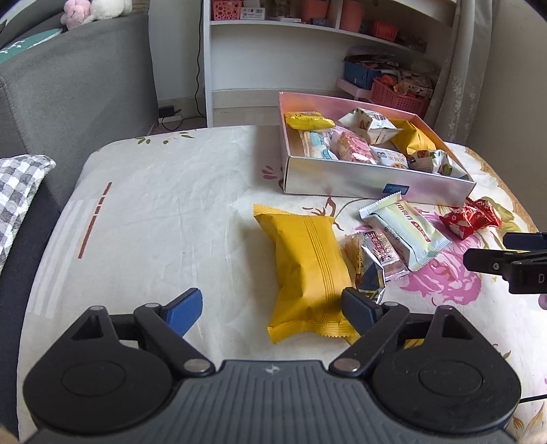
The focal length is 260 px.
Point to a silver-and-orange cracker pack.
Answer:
[371,261]

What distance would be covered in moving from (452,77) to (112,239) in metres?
1.018

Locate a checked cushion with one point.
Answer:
(17,191)

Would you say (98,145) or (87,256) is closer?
(87,256)

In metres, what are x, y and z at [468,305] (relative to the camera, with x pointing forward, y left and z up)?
(0.186, -0.193, -0.071)

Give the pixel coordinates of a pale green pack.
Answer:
[407,232]

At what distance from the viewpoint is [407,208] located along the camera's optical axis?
9.46 inches

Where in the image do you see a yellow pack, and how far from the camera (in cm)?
(304,270), 16.2 cm

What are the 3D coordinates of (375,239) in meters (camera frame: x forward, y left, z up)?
(0.209, -0.090, -0.006)

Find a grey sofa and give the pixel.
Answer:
[68,102]

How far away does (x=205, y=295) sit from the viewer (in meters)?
0.187

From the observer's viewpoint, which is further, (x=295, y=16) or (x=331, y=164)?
(x=295, y=16)

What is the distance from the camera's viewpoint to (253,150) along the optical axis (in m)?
0.314

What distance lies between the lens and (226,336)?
0.550 feet

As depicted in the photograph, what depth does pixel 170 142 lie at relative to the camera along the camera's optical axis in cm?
31.4

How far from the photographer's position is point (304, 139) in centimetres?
30.6

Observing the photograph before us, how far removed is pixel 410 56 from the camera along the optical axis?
2.721ft

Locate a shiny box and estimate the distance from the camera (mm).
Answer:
(369, 179), 247 mm

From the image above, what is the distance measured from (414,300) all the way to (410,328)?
0.133 m

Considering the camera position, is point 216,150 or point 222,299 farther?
point 216,150

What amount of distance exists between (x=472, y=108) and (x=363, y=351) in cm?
110.5

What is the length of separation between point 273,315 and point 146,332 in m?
0.094

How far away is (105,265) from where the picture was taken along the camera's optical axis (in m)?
0.193
